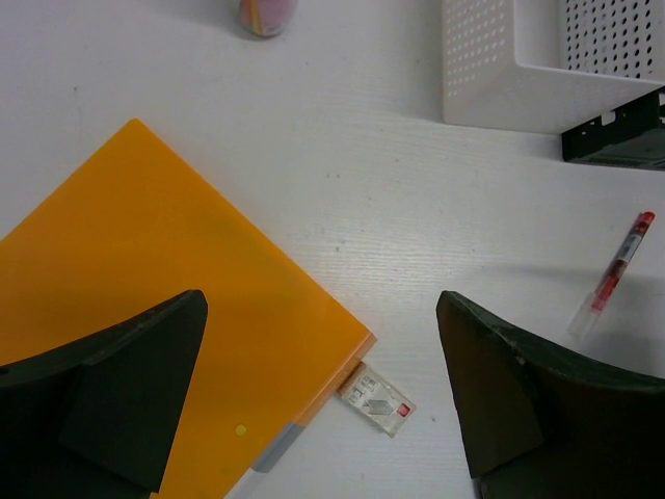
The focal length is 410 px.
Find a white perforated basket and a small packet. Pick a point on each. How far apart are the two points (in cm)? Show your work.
White perforated basket: at (566, 78), depth ≈ 26.3 cm
Small packet: at (366, 390), depth ≈ 30.3 cm
Gap across the image ≈ 25.2 cm
Depth gap = 30.3 - 26.3 = 4.0 cm
Straight-line distance = √(gap across the image² + depth gap²) = √(25.2² + 4.0²) = 25.5 cm
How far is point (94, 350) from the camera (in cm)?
9.0
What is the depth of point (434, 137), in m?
0.344
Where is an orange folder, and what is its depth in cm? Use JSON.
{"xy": [135, 231], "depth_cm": 28.4}
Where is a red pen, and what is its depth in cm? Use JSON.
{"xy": [585, 319], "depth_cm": 36.0}
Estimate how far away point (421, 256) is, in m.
0.335
